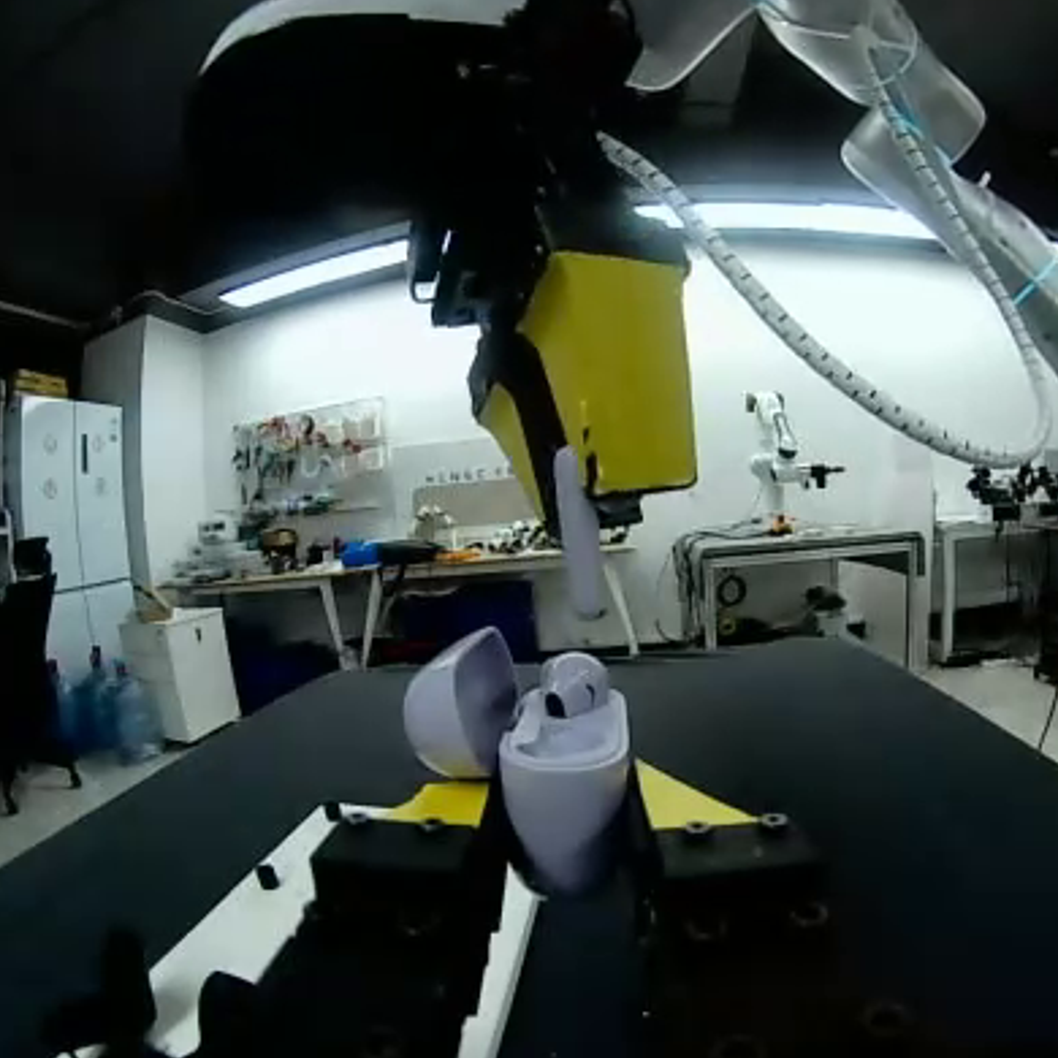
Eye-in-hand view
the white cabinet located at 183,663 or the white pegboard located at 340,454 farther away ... white pegboard
